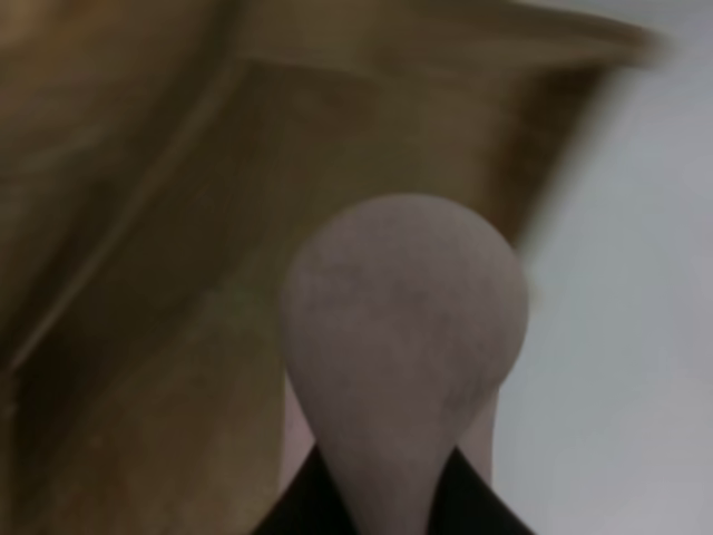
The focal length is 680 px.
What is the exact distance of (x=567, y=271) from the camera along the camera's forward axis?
1.129ft

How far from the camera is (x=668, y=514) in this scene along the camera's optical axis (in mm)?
311

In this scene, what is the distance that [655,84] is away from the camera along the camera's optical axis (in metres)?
0.346

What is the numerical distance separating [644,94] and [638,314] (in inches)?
4.41

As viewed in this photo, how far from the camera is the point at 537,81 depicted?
0.366 metres

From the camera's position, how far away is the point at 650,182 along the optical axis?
0.339 meters

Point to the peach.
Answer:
(406,323)

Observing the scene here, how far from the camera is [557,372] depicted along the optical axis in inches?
13.29

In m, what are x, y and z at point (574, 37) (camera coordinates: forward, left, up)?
(0.359, -0.113, 0.121)

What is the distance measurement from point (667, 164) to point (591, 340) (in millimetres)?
95

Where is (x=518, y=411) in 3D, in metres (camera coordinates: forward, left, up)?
(0.340, -0.080, -0.071)

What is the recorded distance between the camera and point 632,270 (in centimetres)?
33.4

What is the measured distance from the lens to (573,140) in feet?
1.165

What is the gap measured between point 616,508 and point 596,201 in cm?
14.8
